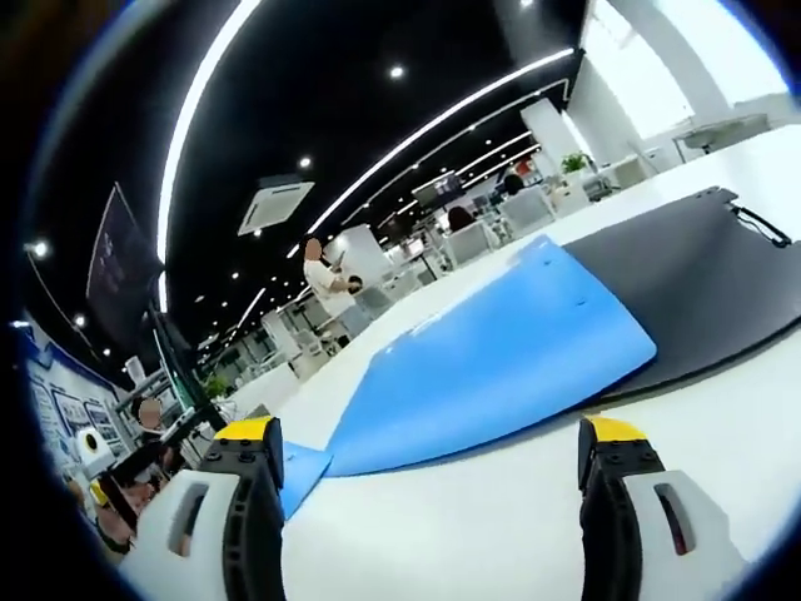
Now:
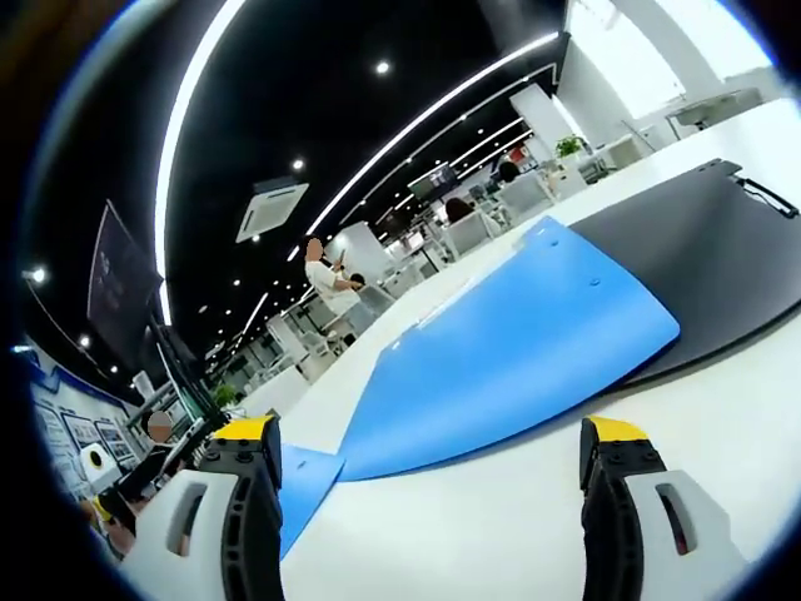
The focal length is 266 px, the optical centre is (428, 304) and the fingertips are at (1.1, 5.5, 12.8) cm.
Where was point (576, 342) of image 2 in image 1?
[557, 357]
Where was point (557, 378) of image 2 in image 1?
[538, 389]
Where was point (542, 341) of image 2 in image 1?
[525, 355]
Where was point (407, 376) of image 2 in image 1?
[398, 379]
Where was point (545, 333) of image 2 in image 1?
[528, 348]
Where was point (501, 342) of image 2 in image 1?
[486, 354]
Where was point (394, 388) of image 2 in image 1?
[385, 390]
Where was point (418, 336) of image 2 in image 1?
[412, 342]
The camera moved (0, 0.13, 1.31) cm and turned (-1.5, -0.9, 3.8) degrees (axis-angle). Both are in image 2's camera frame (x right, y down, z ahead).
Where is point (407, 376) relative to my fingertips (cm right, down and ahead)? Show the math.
Same point in image 1: (398, 379)
Lens distortion: small
Corrected for the turn = (398, 379) rotated by (1.5, 0.9, -3.8) degrees = (407, 373)
Parallax in y = 373 - 376 = -3 px, too small to triangulate
Depth ≈ 30.6 cm
Right of the camera ≈ -2.5 cm
Down from the camera ≈ 8.5 cm
Offset = (right, down, depth) - fingertips = (-2.5, 8.5, 30.6) - (1.1, 5.5, 12.8) = (-3.6, 3.0, 17.8) cm
Between the fingers? no
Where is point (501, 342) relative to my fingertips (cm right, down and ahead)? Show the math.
Same point in image 1: (486, 354)
Lens distortion: small
Corrected for the turn = (486, 354) rotated by (1.5, 0.9, -3.8) degrees = (493, 343)
Parallax in x = 493 - 501 = -8 px, too small to triangulate
Depth ≈ 21.8 cm
Right of the camera = (x - centre x) * depth / focal length = (501 - 428) * 21.8 / 266 = 6.0 cm
Down from the camera = (y - centre y) * depth / focal length = (342 - 304) * 21.8 / 266 = 3.1 cm
Offset = (right, down, depth) - fingertips = (6.0, 3.1, 21.8) - (1.1, 5.5, 12.8) = (4.9, -2.4, 9.0) cm
Between the fingers? no
